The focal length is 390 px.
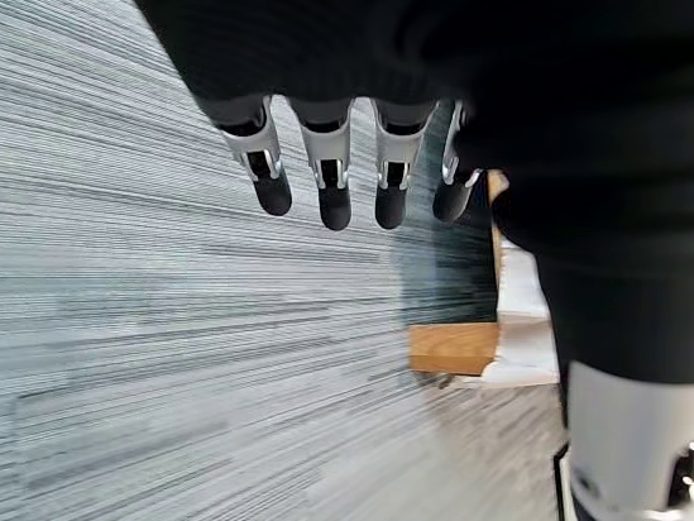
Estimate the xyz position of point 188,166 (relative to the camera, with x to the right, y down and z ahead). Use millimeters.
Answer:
(-257, -152, 669)

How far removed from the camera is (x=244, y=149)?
0.430ft

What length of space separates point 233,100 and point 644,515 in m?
0.160

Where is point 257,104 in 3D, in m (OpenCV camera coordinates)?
(-0.023, -0.039, 0.105)

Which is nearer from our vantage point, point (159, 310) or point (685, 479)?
point (685, 479)

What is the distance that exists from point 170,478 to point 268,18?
68.7 centimetres

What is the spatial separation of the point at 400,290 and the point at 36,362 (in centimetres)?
75.7

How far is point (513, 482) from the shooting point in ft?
4.720

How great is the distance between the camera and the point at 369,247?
968 mm

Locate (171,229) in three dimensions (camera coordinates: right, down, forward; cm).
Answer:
(-27.5, -4.7, 63.6)

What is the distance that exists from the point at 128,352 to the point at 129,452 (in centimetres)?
14.1

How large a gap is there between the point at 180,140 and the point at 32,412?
435 mm

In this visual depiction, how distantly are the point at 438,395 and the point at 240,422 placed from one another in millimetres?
647

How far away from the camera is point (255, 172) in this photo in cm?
14.5

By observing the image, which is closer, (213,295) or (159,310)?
(159,310)

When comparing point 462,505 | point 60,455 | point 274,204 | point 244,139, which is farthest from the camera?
point 462,505

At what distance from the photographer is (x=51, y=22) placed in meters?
0.560

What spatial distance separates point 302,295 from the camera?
0.804 m

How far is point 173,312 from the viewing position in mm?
622

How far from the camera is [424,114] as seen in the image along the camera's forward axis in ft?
0.365

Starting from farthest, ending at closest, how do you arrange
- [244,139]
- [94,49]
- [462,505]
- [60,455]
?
[462,505]
[94,49]
[60,455]
[244,139]

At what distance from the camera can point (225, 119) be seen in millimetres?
107

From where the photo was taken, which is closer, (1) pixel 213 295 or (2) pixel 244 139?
(2) pixel 244 139
